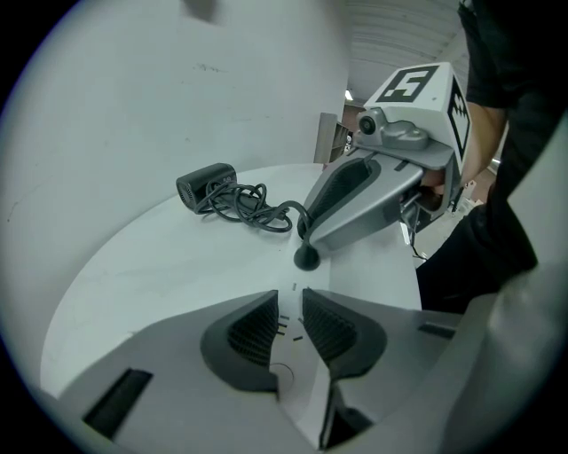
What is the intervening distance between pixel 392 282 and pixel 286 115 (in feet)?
2.44

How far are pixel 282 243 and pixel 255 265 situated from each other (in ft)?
0.18

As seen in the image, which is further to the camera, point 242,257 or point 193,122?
point 193,122

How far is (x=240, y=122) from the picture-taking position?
36.4 centimetres

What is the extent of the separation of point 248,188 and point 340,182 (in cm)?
14.0

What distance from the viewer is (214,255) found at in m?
0.17

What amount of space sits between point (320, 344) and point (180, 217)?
0.968 ft

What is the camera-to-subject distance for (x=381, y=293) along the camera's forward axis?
0.14 meters

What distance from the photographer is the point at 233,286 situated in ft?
0.47

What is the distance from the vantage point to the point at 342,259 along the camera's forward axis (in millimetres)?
183

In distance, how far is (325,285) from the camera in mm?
152

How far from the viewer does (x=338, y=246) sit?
10.4 cm

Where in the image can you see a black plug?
(306,258)

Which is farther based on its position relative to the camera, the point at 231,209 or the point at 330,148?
the point at 330,148

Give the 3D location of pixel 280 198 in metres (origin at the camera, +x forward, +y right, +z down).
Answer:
(0.304, -0.011, -0.065)

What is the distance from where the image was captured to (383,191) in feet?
0.25

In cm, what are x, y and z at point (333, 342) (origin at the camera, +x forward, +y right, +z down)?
(6.4, 2.9, 7.2)

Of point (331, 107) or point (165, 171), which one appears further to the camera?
point (331, 107)
